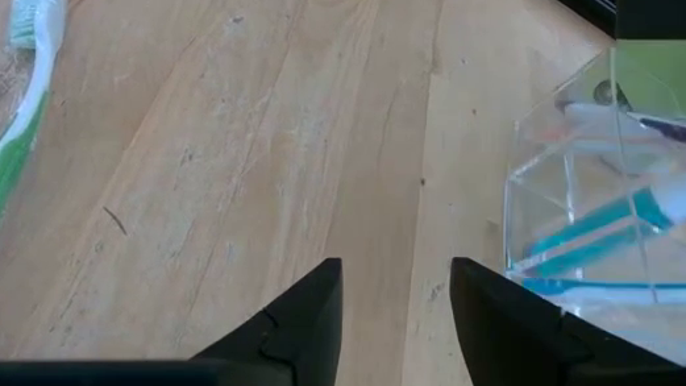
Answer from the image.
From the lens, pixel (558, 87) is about 32.5 centimetres away.
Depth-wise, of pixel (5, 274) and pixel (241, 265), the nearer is pixel (5, 274).
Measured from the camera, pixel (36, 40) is 17.0 centimetres away.
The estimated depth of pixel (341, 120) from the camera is 23.6 centimetres.
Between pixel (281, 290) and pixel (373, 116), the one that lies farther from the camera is pixel (373, 116).
